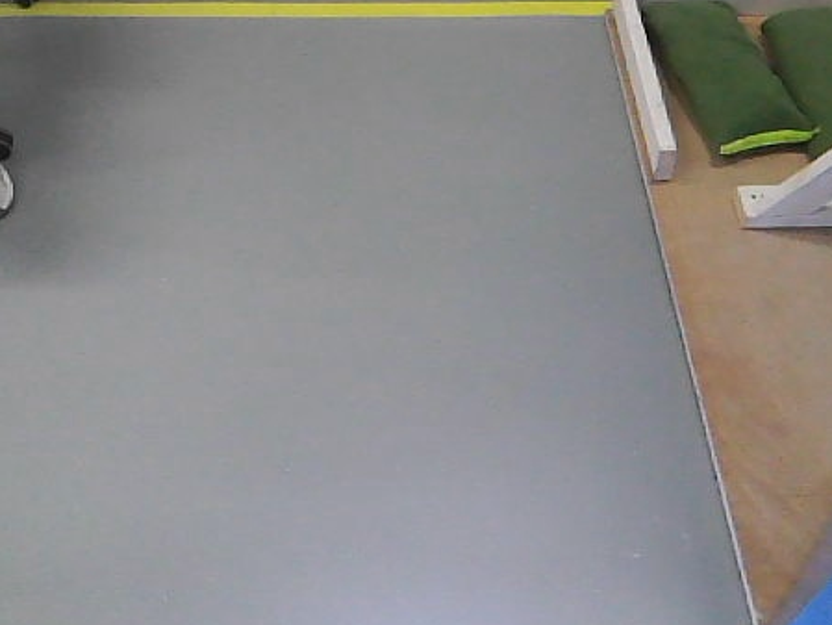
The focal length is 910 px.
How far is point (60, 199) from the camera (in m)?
1.79
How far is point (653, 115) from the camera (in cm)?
177.2
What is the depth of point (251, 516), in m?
1.34
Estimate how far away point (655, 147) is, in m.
1.72
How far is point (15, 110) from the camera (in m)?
1.96
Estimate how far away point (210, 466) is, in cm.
139.9
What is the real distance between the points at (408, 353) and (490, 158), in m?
0.50
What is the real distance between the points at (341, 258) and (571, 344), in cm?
44.2
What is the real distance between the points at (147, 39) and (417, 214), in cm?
82.1
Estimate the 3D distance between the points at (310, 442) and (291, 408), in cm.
6.9
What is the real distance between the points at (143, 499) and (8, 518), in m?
0.19
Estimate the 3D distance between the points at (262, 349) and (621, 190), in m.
0.74
